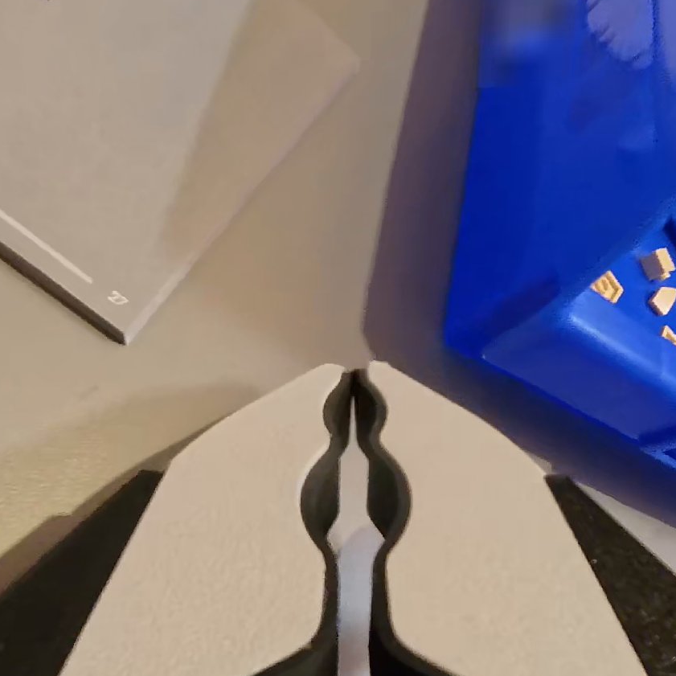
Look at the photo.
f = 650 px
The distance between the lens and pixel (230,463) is 0.096 meters.
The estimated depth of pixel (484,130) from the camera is 0.228 meters.
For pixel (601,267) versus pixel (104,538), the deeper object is pixel (601,267).
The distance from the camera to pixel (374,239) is 0.195 meters.
